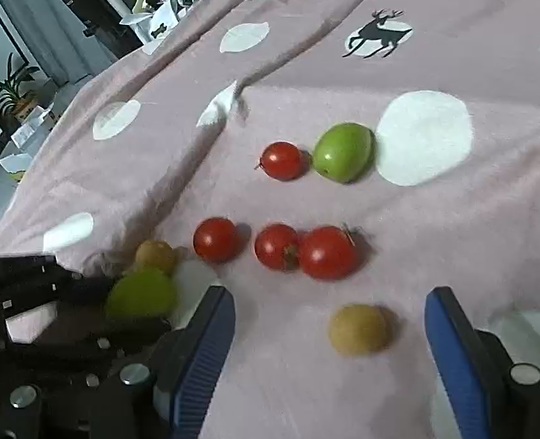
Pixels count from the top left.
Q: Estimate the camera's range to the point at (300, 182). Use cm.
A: 28.4
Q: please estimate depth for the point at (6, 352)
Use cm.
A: 17.0
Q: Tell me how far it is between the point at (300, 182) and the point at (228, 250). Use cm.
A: 7.1
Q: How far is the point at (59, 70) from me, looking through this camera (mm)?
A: 2063
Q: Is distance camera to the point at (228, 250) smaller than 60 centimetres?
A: Yep.
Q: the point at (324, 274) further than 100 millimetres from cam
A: Yep.
